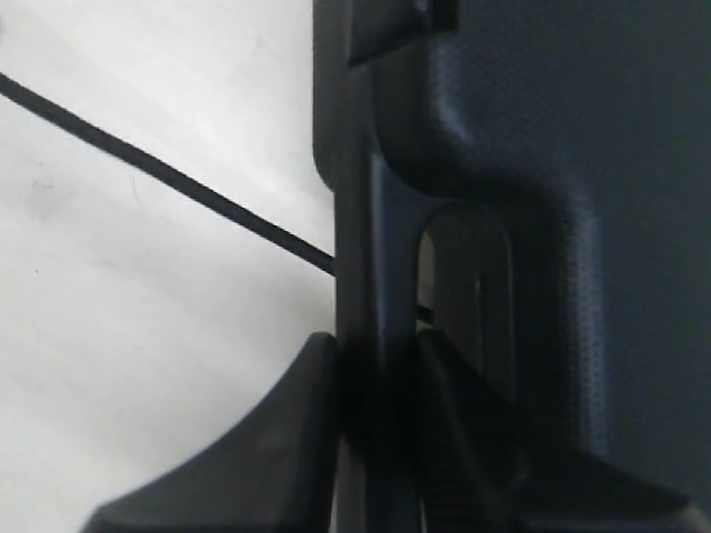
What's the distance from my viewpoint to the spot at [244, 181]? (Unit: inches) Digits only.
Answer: 9.0
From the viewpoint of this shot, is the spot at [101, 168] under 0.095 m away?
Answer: nope
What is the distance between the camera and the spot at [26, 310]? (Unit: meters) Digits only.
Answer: 0.216
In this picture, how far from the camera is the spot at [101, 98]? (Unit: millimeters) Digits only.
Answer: 222
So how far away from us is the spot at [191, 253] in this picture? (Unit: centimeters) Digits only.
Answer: 22.3
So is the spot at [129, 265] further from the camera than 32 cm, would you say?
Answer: nope
